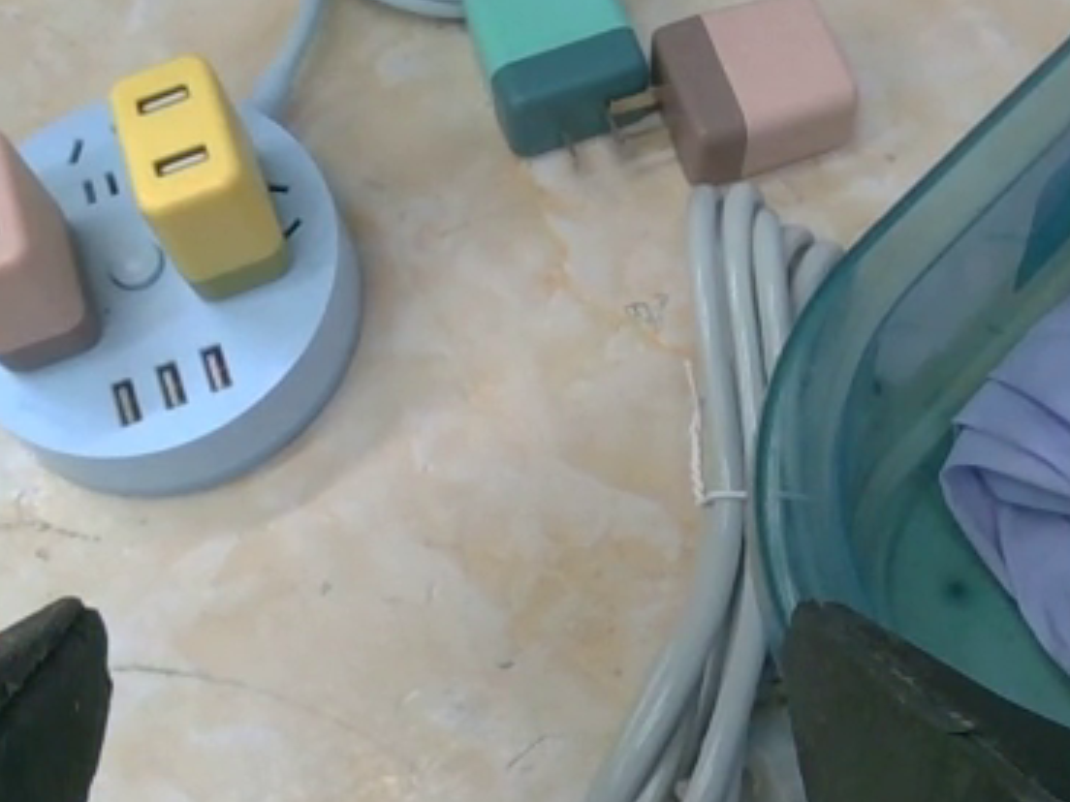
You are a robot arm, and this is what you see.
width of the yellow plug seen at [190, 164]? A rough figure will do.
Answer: 3 cm
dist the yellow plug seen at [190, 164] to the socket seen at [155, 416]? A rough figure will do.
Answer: 6 cm
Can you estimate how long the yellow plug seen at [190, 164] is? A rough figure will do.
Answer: 6 cm
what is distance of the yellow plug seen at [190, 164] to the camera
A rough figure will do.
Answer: 28 cm
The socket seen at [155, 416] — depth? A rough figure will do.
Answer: 31 cm
